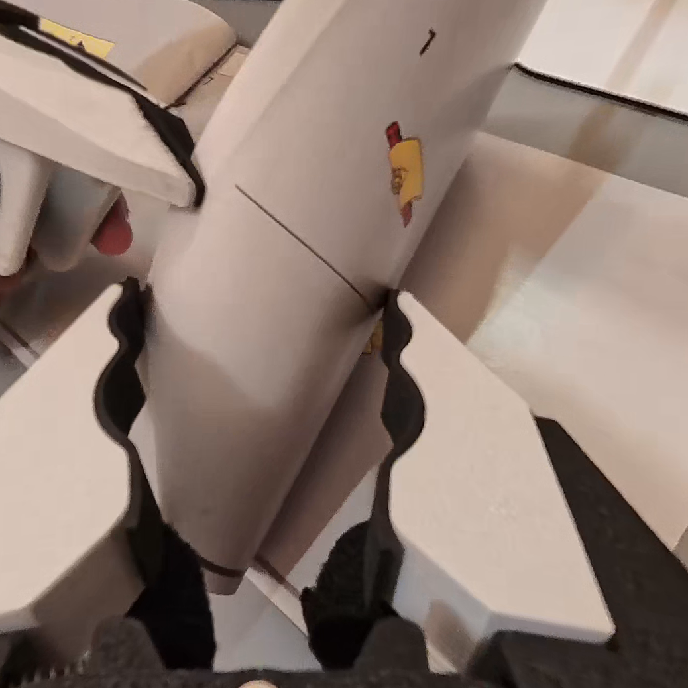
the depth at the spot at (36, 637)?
roughly 5.6 cm
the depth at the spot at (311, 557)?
roughly 16.6 cm
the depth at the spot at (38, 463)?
roughly 7.5 cm
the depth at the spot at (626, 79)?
roughly 22.9 cm
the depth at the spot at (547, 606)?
roughly 6.7 cm
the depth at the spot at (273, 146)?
roughly 11.0 cm
